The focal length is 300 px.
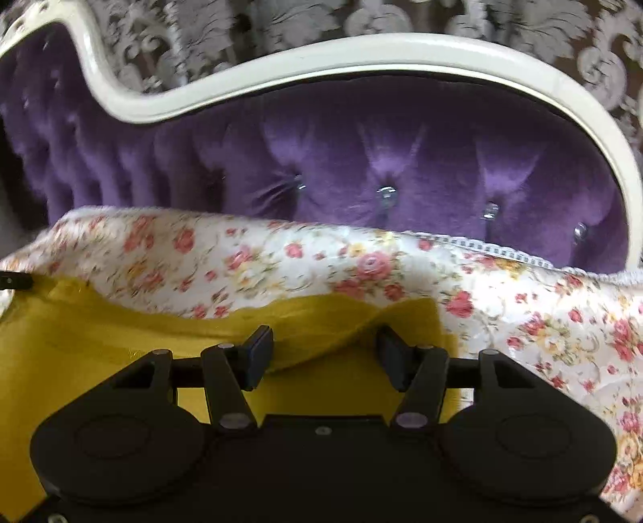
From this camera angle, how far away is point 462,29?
0.198m

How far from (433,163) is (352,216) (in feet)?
0.281

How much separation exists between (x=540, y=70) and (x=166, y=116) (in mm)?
430

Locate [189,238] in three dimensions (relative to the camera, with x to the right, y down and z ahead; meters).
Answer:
(-0.127, -0.026, 0.259)

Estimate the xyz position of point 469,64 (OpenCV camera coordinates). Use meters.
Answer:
(0.122, -0.171, 0.191)

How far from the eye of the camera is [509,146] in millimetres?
193

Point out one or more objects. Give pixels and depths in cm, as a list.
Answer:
- floral cover (523, 322): 18.5 cm

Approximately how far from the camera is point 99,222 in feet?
1.000

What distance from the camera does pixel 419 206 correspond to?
241mm

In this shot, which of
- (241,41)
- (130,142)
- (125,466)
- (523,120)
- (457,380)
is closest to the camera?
(125,466)

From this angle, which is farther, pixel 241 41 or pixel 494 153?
pixel 241 41

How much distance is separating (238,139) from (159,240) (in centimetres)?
12.9

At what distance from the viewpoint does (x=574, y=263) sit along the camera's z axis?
21.0 centimetres

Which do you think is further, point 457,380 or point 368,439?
point 457,380

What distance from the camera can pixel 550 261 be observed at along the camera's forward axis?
215mm

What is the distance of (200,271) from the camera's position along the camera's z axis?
24.2cm

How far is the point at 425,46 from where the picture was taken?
0.198 m

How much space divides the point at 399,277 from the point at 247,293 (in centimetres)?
11.2
